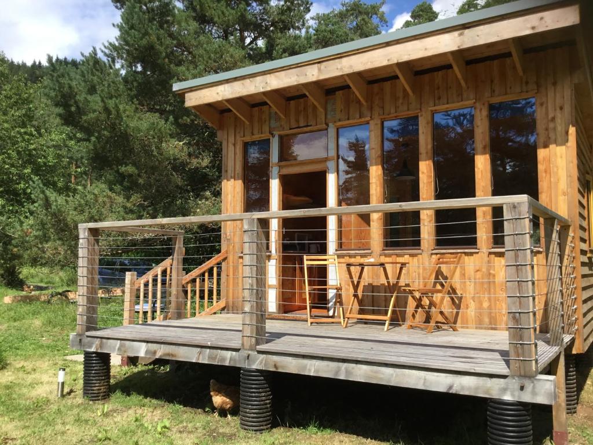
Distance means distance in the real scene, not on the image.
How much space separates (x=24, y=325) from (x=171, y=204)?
5.07 meters

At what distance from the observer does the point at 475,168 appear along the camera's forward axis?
18.3ft

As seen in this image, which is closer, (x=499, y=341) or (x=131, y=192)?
(x=499, y=341)

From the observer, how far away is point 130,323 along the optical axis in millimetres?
6449

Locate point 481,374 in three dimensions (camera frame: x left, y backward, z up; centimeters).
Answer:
(-126, -335, -103)

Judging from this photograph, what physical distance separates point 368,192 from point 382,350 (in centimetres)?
269

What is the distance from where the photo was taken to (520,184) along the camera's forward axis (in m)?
5.40

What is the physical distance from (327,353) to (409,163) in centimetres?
297

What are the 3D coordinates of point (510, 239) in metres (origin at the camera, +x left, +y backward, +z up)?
(-1.43, -3.28, -0.11)

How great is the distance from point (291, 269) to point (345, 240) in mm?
1704

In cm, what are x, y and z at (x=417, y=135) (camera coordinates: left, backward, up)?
(-148, -603, 106)

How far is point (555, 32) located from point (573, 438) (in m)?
3.89

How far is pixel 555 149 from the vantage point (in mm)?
5176

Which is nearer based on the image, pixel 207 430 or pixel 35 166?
pixel 207 430

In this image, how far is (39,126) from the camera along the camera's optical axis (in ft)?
77.8

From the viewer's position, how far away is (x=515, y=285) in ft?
10.6

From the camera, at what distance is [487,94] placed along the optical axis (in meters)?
5.61

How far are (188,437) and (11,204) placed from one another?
1943 centimetres

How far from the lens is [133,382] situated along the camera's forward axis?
19.5 ft

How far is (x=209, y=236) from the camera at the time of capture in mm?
14758

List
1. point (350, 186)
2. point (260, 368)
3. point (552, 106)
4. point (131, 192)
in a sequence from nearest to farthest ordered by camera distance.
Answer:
1. point (260, 368)
2. point (552, 106)
3. point (350, 186)
4. point (131, 192)

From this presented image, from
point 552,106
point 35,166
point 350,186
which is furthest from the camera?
point 35,166

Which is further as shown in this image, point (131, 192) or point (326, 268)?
point (131, 192)
